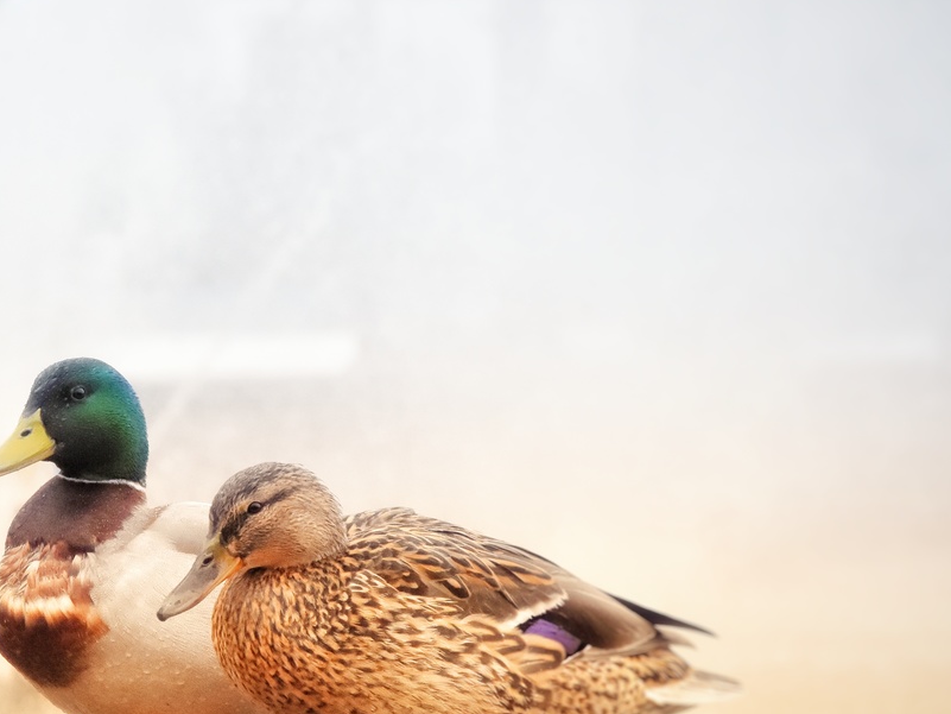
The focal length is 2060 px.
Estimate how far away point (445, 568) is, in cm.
139.4
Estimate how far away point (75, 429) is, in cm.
146.6
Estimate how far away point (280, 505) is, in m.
1.368
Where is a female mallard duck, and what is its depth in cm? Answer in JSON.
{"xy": [424, 636], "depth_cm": 135.9}
